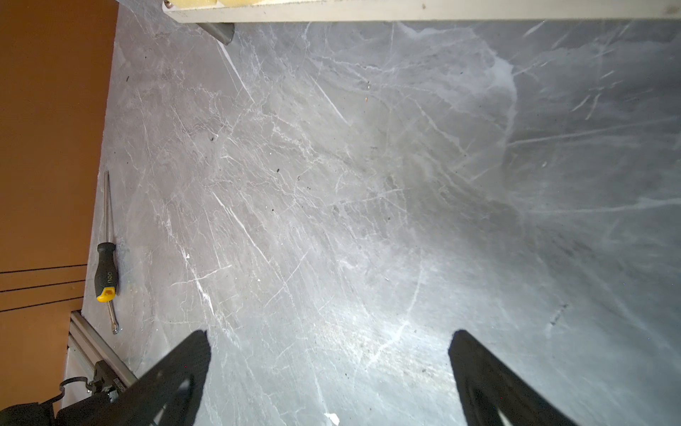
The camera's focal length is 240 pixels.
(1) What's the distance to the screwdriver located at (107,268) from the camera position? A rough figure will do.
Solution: About 42 cm from the camera.
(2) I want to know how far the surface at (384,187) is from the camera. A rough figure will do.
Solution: Close to 18 cm.
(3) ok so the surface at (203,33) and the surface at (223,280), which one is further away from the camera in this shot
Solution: It's the surface at (203,33).
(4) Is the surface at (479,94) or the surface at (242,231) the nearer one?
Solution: Looks like the surface at (479,94).
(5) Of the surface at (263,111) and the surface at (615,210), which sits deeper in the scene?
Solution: It would be the surface at (263,111).
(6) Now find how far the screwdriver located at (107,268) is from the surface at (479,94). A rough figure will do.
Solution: 59 cm or so.
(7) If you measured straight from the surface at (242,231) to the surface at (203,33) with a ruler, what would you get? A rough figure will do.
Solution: Looks like 28 cm.
